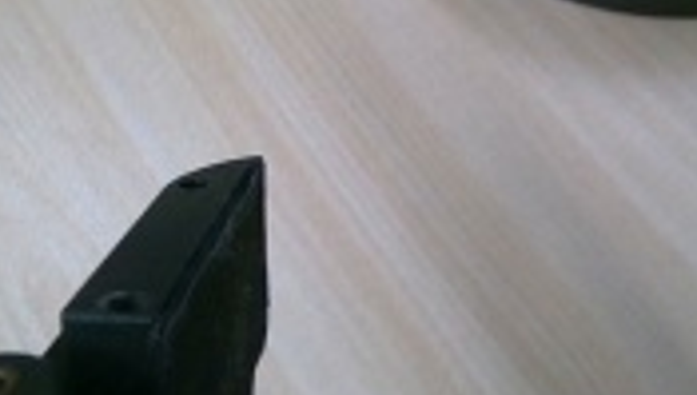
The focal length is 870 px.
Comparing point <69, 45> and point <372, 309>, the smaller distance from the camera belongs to point <372, 309>.
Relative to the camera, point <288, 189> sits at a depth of 196 millimeters.
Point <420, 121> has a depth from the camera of 192 millimeters.
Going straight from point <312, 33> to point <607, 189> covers 76 millimeters.
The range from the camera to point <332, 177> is 194 millimeters.
